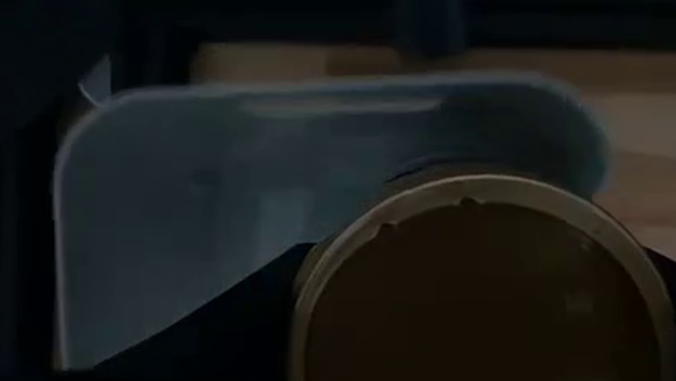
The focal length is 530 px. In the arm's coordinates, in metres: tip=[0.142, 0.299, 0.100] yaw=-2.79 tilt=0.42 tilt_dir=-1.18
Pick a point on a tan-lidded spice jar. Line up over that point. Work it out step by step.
Tan-lidded spice jar: at (483, 325)
Where the gripper would land: (461, 272)
Gap right in the picture: about 0.001 m
Gap up in the picture: about -0.005 m
Picture right, in the arm's axes = (cos(yaw), sin(yaw)) = (cos(-2.79), sin(-2.79)) = (-0.939, -0.344)
Picture up, in the arm's axes = (-sin(yaw), cos(yaw)) = (0.344, -0.939)
Move = gap right * picture right + gap up * picture up = 0.001 * (-0.939, -0.344) + (-0.005) * (0.344, -0.939) = (-0.003, 0.004) m
Goal = tip + move = (0.142, 0.299) + (-0.003, 0.004) = (0.139, 0.303) m
Length of the move = sqrt((-0.003)^2 + 0.004^2) = 0.005 m
Lined up to begin with (within 0.02 m)? 0.005 < 0.02, so yes
